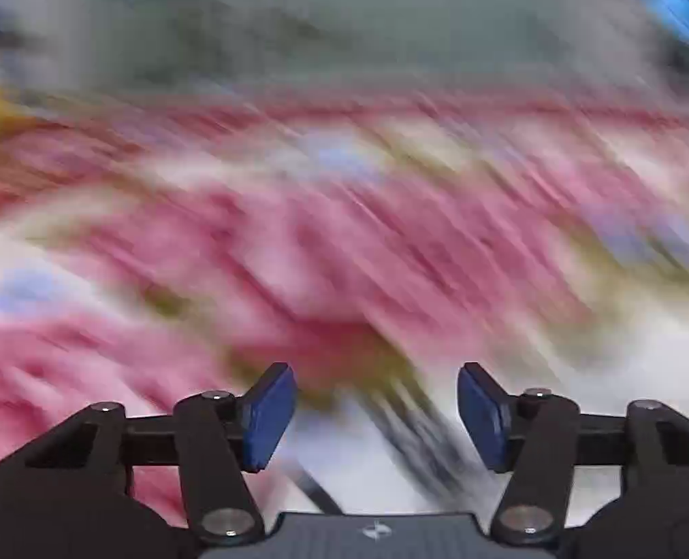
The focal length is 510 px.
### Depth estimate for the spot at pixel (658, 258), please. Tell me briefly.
Maybe 306 mm.

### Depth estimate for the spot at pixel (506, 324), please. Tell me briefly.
Maybe 262 mm.

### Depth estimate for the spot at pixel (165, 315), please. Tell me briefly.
Maybe 294 mm.

